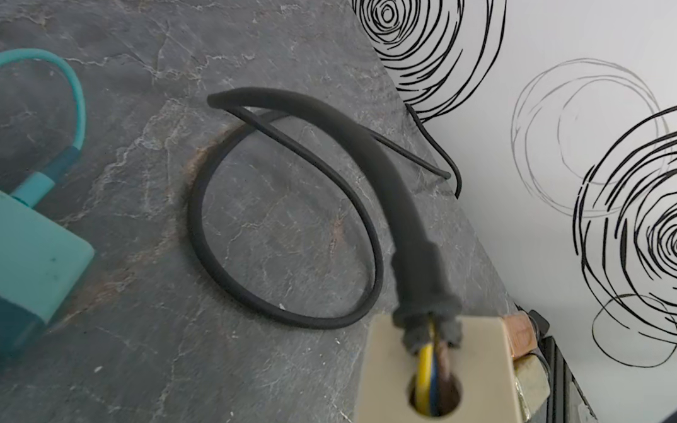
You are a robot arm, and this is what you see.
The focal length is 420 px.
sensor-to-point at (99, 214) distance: 22.6 cm
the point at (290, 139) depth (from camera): 33.7 cm
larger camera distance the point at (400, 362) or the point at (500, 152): The point at (500, 152)
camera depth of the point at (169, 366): 21.8 cm
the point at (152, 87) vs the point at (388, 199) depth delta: 18.6 cm
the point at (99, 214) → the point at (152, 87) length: 8.5 cm
